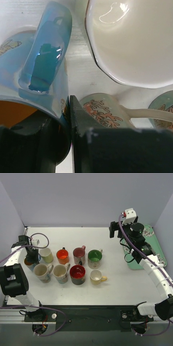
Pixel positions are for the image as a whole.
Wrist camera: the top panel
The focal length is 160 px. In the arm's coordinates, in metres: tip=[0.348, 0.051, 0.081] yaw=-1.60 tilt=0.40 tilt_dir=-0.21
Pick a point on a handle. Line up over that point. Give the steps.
Handle: pixel (47, 50)
Going straight down, the gripper lands at: (64, 97)
Error right in the image ≈ -0.011 m
Error up in the image ≈ 0.058 m
Image right, in the arm's axes = (cos(yaw), sin(yaw)) = (cos(-1.60), sin(-1.60)) = (-0.029, -1.000)
Image up, in the arm's axes = (-sin(yaw), cos(yaw)) = (1.000, -0.029)
Move = error right · image right + error up · image up = -0.011 · (-0.029, -1.000) + 0.058 · (1.000, -0.029) = (0.058, 0.009) m
New position = tip + move = (0.348, 0.051) + (0.058, 0.009) = (0.406, 0.060) m
Distance to move = √(0.058² + 0.009²) = 0.059 m
Lined up already (within 0.02 m)? 0.059 ≥ 0.02, so no
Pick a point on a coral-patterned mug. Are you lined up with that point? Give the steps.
Coral-patterned mug: pixel (104, 109)
Going straight down, the gripper lands at: (64, 97)
Error right in the image ≈ 0.049 m
Error up in the image ≈ -0.039 m
Image right, in the arm's axes = (cos(yaw), sin(yaw)) = (cos(-1.60), sin(-1.60)) = (-0.029, -1.000)
Image up, in the arm's axes = (-sin(yaw), cos(yaw)) = (1.000, -0.029)
Move = error right · image right + error up · image up = 0.049 · (-0.029, -1.000) + (-0.039) · (1.000, -0.029) = (-0.040, -0.048) m
New position = tip + move = (0.348, 0.051) + (-0.040, -0.048) = (0.308, 0.003) m
Distance to move = √((-0.040)² + (-0.048)²) = 0.062 m
Lined up (within 0.02 m)? 0.062 ≥ 0.02, so no
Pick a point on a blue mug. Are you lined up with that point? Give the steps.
Blue mug: pixel (2, 74)
Going straight down, the gripper lands at: (64, 97)
Error right in the image ≈ -0.041 m
Error up in the image ≈ 0.041 m
Image right, in the arm's axes = (cos(yaw), sin(yaw)) = (cos(-1.60), sin(-1.60)) = (-0.029, -1.000)
Image up, in the arm's axes = (-sin(yaw), cos(yaw)) = (1.000, -0.029)
Move = error right · image right + error up · image up = -0.041 · (-0.029, -1.000) + 0.041 · (1.000, -0.029) = (0.042, 0.040) m
New position = tip + move = (0.348, 0.051) + (0.042, 0.040) = (0.390, 0.091) m
Distance to move = √(0.042² + 0.040²) = 0.058 m
Lined up (within 0.02 m)? 0.058 ≥ 0.02, so no
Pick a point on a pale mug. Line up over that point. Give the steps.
Pale mug: pixel (142, 34)
Going straight down, the gripper lands at: (64, 97)
Error right in the image ≈ 0.073 m
Error up in the image ≈ 0.054 m
Image right, in the arm's axes = (cos(yaw), sin(yaw)) = (cos(-1.60), sin(-1.60)) = (-0.029, -1.000)
Image up, in the arm's axes = (-sin(yaw), cos(yaw)) = (1.000, -0.029)
Move = error right · image right + error up · image up = 0.073 · (-0.029, -1.000) + 0.054 · (1.000, -0.029) = (0.052, -0.075) m
New position = tip + move = (0.348, 0.051) + (0.052, -0.075) = (0.400, -0.024) m
Distance to move = √(0.052² + (-0.075)²) = 0.091 m
Lined up already (within 0.02 m)? 0.091 ≥ 0.02, so no
